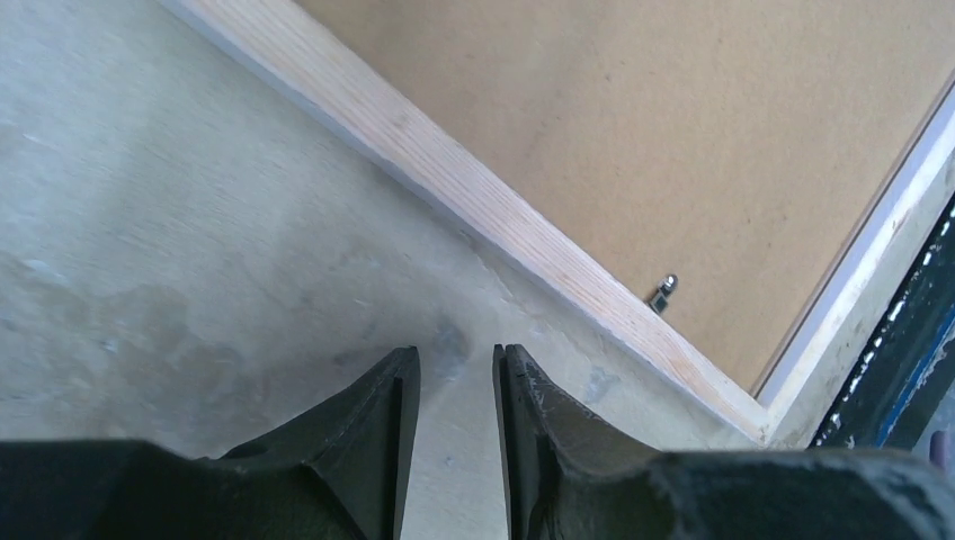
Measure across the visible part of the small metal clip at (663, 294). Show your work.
Physical span ≈ 1.5 cm
Endpoints: (654, 310), (674, 275)
Span in the image = √((674 - 654)² + (310 - 275)²) = 40 px
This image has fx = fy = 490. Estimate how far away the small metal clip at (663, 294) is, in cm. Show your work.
Depth = focal length · physical span / span in the image = 490 · 1.5 / 40 = 18.4 cm
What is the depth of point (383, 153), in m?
0.12
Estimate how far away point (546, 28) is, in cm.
13.6
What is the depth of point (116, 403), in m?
0.12
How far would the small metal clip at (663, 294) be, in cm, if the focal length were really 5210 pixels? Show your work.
Depth = focal length · physical span / span in the image = 5210 · 1.5 / 40 = 195.4 cm
